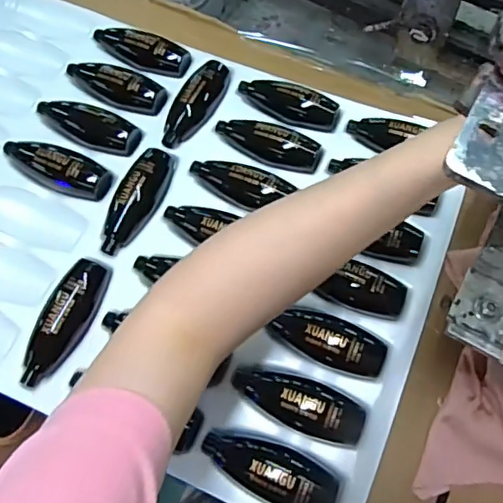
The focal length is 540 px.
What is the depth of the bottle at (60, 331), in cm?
43.7
